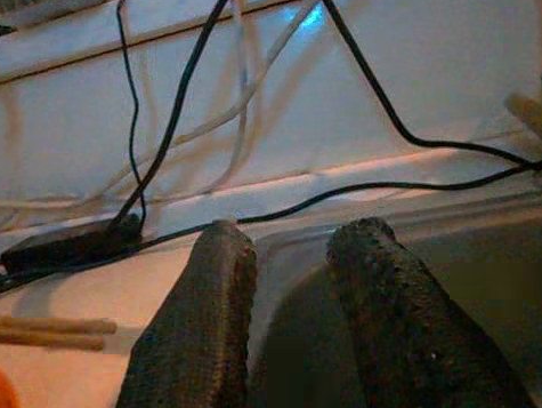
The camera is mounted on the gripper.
* **depth to pixel 304,214 (millimeters):** 435
* **lens-to-pixel 47,215 distance (millimeters):** 489
* **pixel 142,16 or pixel 471,373 farther away:** pixel 142,16
* **point-to-point distance pixel 61,82–pixel 47,215 (millimeters):** 143
* **Euclidean pixel 471,373–pixel 142,16 (millimeters):** 415
* **range to pixel 61,82 (millimeters):** 441
* **pixel 107,28 z distance from camera (millimeters):** 410
* **est. distance pixel 304,214 to pixel 107,28 (millimeters):** 246
